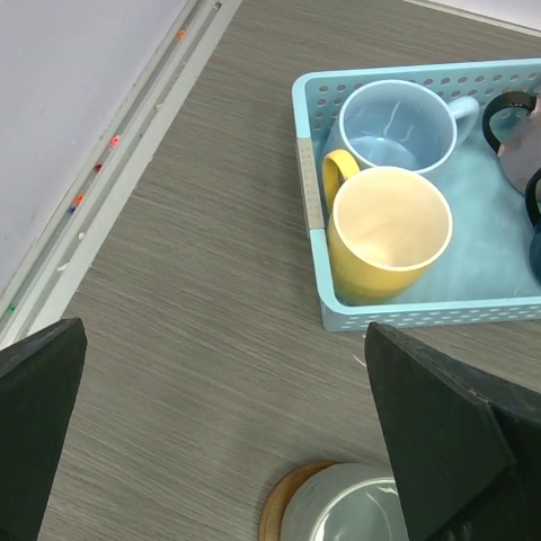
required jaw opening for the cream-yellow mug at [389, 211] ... 0.08 m
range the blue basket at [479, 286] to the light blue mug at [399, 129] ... 0.15 m
